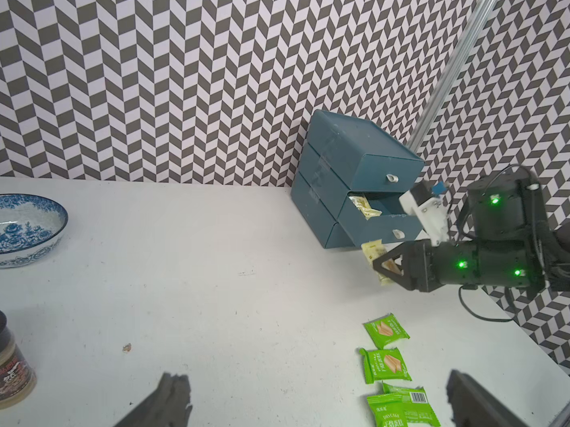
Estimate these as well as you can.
> Does the TCP fall short of the small brown jar after 20 cm along its heading?
No.
> Gripper needs to face the small brown jar. What's the shift across and up/down (cm)? Reply in plain English.
It needs 28.4 cm to the left and 15.0 cm down.
